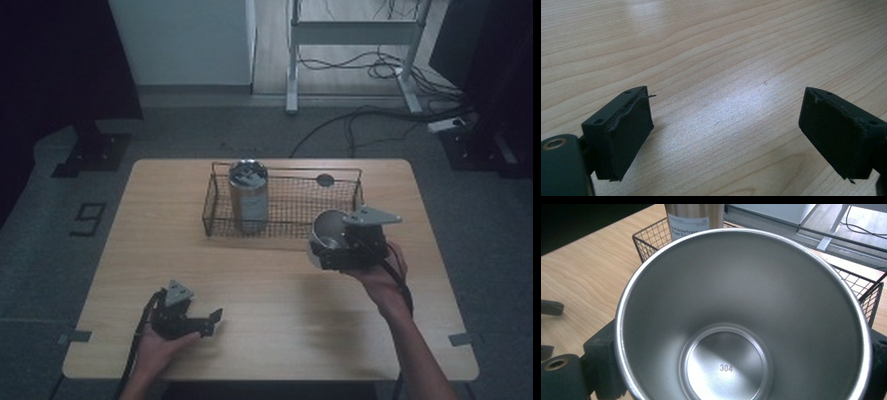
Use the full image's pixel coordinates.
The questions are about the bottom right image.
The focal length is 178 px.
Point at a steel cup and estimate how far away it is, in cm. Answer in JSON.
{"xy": [740, 322], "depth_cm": 12.6}
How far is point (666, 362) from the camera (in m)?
0.095
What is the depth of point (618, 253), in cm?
42.0
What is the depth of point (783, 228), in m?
1.705
